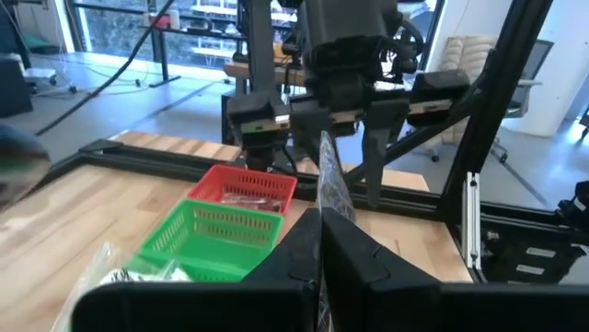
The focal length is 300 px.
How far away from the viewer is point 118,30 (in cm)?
427.3

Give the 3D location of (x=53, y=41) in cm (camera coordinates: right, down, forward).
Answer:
(-326.1, -171.6, 396.3)

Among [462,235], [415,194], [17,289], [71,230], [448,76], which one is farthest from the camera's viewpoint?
[415,194]

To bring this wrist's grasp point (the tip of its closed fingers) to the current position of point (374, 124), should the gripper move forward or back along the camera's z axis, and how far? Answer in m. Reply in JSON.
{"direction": "forward", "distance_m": 0.111}

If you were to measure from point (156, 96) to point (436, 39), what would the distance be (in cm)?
350.8

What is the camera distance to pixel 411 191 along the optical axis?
594mm

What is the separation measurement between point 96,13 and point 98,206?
5.03m

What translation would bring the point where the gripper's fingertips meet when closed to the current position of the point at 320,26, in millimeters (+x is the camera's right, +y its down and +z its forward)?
(6, -112, 84)

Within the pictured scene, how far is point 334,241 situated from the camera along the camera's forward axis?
0.08 m

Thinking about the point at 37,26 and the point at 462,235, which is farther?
the point at 37,26

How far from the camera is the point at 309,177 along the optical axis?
0.60 metres

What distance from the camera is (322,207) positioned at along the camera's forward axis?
0.347ft

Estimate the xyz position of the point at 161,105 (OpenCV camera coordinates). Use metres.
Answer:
(-1.562, -0.732, 3.438)

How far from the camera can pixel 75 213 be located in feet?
1.54

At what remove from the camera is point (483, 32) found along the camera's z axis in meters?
3.46

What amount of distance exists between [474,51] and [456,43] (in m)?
0.20

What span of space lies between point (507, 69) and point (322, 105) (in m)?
0.35

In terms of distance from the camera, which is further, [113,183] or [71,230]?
[113,183]

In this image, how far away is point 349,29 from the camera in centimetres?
19.0

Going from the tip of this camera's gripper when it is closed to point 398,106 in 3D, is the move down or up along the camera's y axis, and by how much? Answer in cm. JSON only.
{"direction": "up", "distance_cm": 6.4}

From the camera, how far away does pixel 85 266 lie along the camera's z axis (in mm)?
381

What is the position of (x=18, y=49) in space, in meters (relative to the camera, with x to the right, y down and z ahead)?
(-3.059, -1.315, 3.257)

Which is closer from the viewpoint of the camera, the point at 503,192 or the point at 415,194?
the point at 415,194

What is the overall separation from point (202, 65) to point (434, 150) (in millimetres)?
3304

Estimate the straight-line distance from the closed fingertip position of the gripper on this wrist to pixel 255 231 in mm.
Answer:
342

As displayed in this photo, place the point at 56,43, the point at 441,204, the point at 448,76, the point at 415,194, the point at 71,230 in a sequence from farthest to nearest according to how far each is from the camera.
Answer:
1. the point at 56,43
2. the point at 415,194
3. the point at 441,204
4. the point at 71,230
5. the point at 448,76

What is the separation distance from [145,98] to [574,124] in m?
5.40
